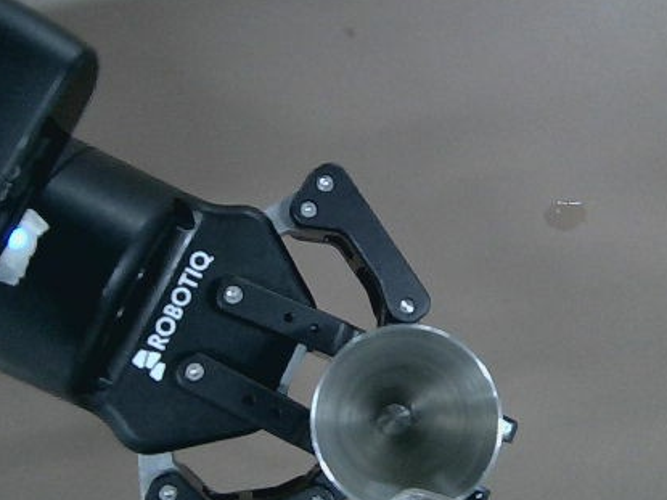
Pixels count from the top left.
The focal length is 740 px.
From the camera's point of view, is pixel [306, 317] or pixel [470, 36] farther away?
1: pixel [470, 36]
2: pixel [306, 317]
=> 1
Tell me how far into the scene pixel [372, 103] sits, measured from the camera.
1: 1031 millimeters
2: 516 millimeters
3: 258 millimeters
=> 2
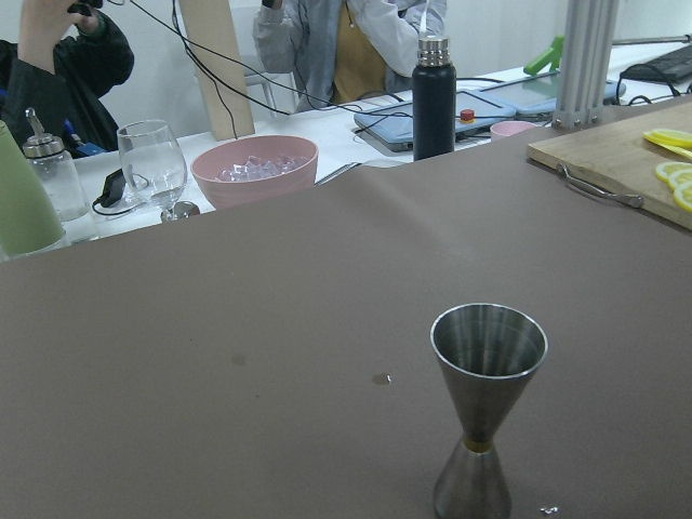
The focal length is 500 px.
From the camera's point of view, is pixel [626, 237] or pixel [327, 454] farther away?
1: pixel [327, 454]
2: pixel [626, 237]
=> 2
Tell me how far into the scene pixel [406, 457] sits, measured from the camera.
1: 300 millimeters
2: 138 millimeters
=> 1
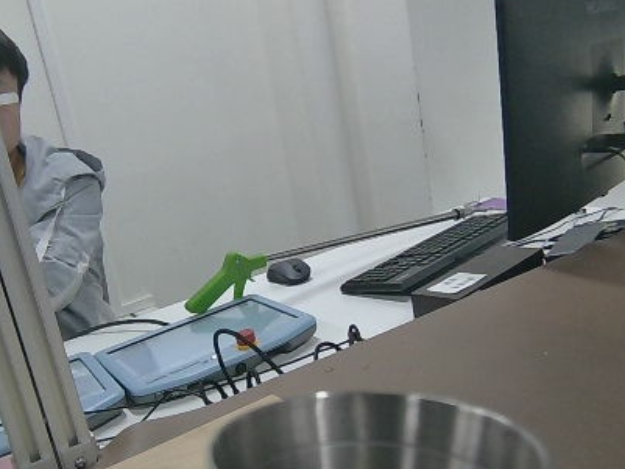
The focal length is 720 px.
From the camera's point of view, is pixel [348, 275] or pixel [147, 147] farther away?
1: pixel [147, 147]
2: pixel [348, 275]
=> 1
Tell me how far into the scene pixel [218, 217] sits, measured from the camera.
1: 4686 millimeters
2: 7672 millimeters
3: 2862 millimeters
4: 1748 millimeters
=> 3
